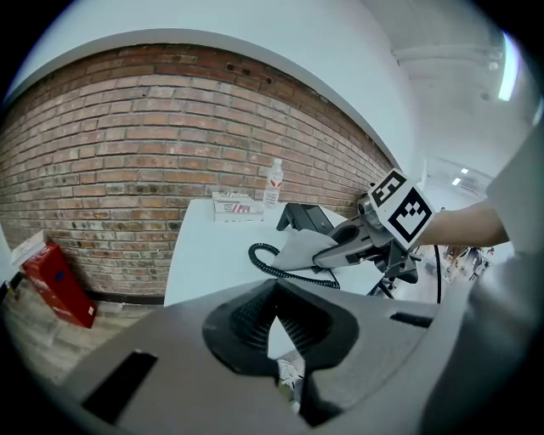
(1) How far back from the lens is the telephone at <304, 216>?
Solution: 0.325 metres
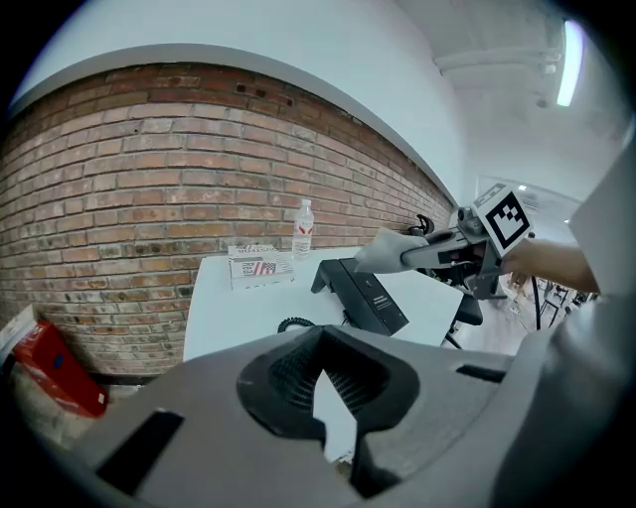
(2) How far back from the lens is the telephone at <359, 294>?
Solution: 0.277 metres
